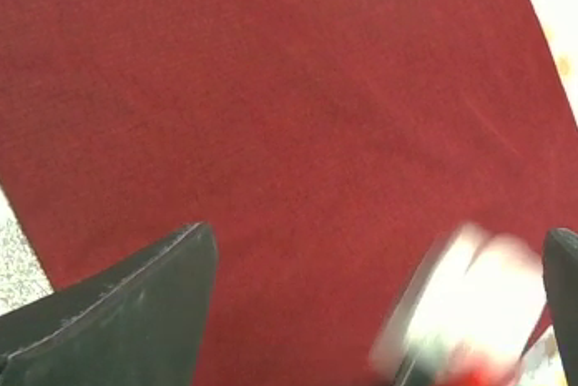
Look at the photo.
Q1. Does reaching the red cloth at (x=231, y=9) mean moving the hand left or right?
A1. Left.

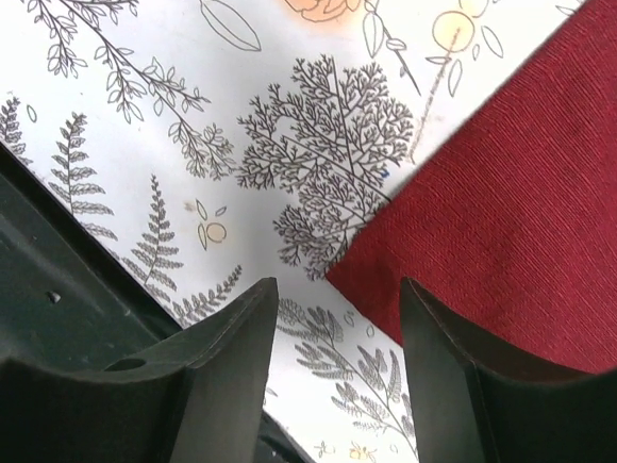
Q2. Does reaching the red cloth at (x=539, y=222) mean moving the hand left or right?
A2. Right.

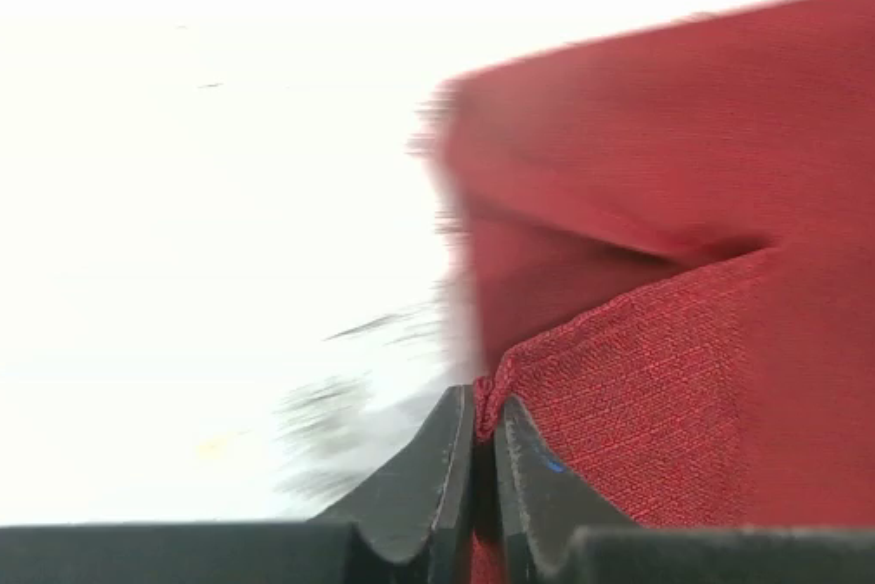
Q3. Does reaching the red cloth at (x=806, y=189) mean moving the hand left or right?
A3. Right.

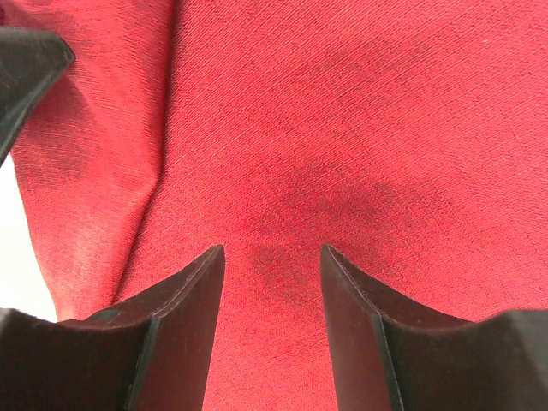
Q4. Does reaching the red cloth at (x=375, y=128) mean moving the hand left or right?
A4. Right.

